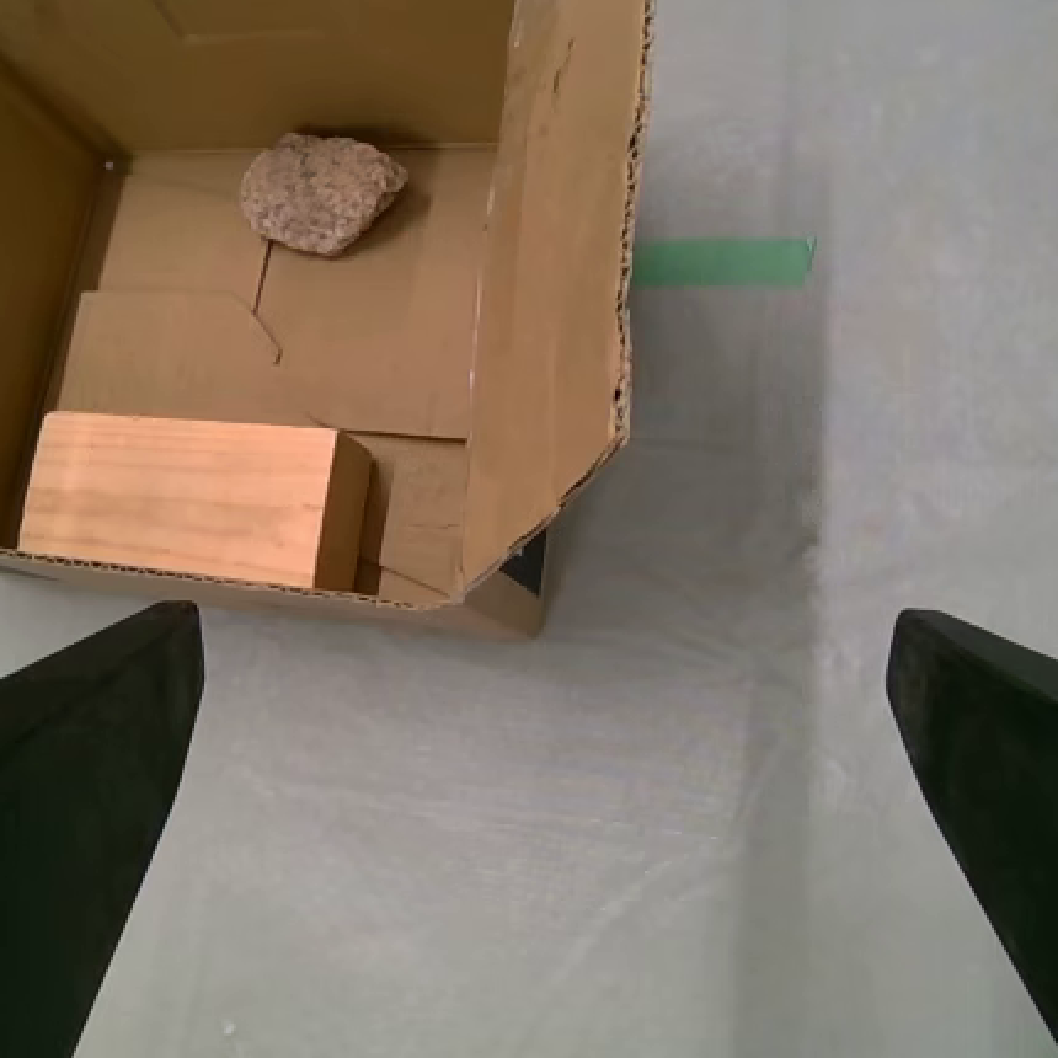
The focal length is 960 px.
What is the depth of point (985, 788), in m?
0.089
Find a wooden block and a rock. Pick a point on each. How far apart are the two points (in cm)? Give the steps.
Wooden block: at (242, 503), depth: about 33.2 cm
Rock: at (313, 195), depth: about 38.4 cm
Difference across the image: about 12.4 cm
Depth difference = 38.4 - 33.2 = 5.2 cm
Straight-line distance = sqrt(difference across the image^2 + depth difference^2) = sqrt(12.4^2 + 5.2^2) = 13.4 cm
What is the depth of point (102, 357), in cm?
40.9
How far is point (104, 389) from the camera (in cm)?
40.5
